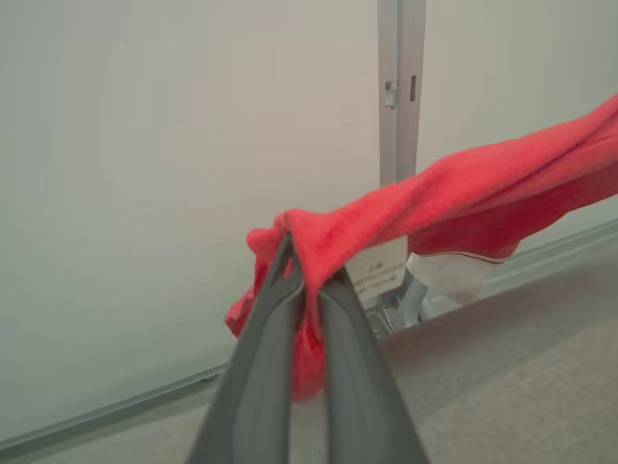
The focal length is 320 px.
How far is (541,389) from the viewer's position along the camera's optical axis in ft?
0.621

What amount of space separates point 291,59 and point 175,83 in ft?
0.403

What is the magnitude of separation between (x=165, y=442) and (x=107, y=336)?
9.67 inches

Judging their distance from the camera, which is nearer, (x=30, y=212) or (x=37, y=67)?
(x=37, y=67)

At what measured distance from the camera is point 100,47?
0.248 m

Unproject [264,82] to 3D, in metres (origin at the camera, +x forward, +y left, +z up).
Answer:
(0.328, 0.047, 0.159)

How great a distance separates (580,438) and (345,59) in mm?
376

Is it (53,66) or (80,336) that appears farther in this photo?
(80,336)

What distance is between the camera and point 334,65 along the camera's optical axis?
354 millimetres

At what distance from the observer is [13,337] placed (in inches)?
13.84

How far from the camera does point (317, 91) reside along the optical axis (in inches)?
14.20

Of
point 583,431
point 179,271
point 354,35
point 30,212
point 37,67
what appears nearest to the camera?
point 583,431

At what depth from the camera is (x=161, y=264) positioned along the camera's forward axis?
387mm

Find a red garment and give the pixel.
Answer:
[496, 180]

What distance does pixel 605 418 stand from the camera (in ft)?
0.552

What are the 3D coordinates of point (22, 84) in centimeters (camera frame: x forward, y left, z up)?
(23.7, 23.6, 12.2)

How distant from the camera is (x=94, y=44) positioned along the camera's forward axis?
0.245 m

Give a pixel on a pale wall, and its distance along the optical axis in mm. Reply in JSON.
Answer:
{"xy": [79, 162], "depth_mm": 289}

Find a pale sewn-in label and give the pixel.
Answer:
(378, 267)

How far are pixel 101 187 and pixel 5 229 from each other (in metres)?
0.100
